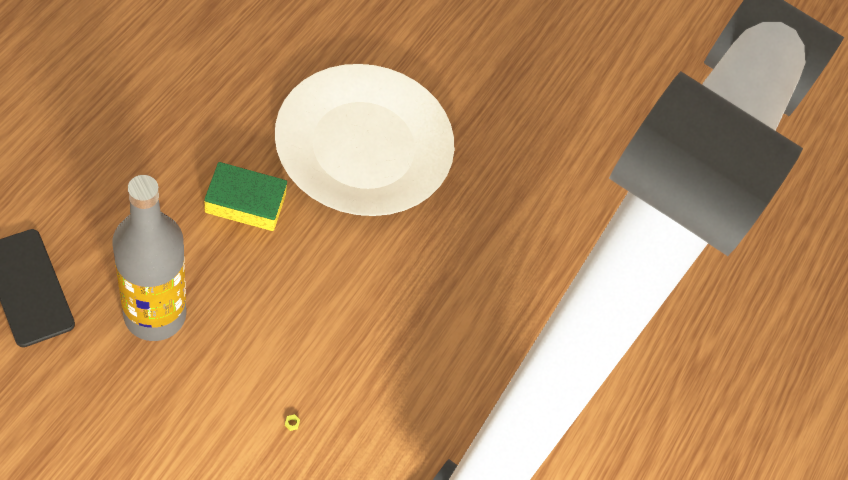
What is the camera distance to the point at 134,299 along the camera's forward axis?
52.86 inches

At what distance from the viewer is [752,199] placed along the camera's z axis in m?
0.75

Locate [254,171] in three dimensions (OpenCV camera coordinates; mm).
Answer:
(-220, -89, 1534)

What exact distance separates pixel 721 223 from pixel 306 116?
3.082 feet

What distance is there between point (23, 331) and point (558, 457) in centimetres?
66.2

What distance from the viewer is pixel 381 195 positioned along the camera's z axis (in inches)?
62.07

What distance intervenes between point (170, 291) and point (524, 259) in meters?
0.48

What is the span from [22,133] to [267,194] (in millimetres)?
334

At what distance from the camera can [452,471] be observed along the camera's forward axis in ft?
4.13

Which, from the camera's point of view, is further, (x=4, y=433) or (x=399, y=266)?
(x=399, y=266)

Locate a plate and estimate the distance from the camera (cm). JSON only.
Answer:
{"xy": [364, 139], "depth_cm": 162.0}

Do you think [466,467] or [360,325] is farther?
[360,325]

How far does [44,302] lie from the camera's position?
1.43m

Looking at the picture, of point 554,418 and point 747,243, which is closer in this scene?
point 554,418

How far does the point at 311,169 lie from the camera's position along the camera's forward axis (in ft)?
5.18

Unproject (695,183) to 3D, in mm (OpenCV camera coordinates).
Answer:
(173, -36, 755)

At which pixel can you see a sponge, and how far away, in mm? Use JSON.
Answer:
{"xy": [245, 196], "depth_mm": 1513}

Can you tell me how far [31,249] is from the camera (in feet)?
4.79

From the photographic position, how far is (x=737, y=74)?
2.911 ft
